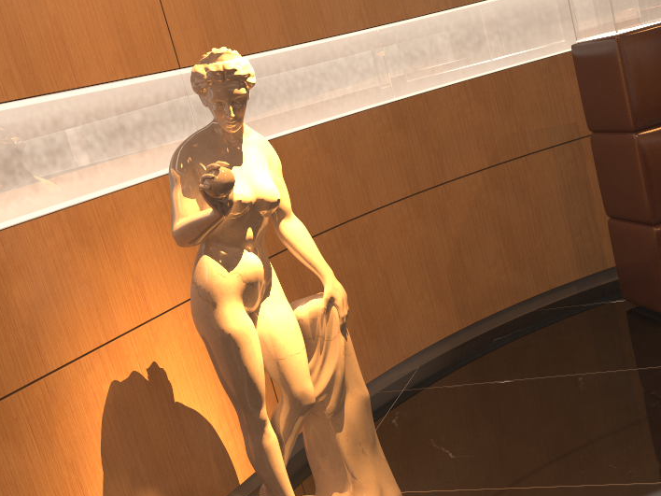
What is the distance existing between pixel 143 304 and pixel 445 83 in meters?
2.24

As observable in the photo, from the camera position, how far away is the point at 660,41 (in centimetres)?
400

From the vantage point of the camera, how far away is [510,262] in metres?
4.86

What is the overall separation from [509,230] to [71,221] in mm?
2705

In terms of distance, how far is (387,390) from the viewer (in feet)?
14.5

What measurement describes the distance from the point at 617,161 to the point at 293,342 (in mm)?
2250

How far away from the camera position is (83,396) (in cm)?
296

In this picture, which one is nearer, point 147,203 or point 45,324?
point 45,324

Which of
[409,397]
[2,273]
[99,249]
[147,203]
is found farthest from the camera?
[409,397]

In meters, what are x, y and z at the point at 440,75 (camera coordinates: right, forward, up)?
(0.61, 4.57, 0.96)

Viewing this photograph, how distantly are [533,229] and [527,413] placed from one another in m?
1.50

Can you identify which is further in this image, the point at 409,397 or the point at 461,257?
the point at 461,257

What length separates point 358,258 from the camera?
4.28 meters

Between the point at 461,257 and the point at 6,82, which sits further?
the point at 461,257

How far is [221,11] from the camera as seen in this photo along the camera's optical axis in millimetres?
3725

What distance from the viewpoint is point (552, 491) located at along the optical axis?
305 cm

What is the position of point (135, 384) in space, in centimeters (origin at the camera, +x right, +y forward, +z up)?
(-73, 315, -51)

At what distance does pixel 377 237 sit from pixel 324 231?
14.4 inches

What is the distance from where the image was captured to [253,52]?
3.85 meters

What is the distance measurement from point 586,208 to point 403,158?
4.24 feet

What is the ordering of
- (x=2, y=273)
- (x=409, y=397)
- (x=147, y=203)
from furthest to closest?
1. (x=409, y=397)
2. (x=147, y=203)
3. (x=2, y=273)

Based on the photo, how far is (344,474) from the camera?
3104 millimetres

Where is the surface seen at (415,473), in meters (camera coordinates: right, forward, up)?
(0.36, 3.46, -0.94)
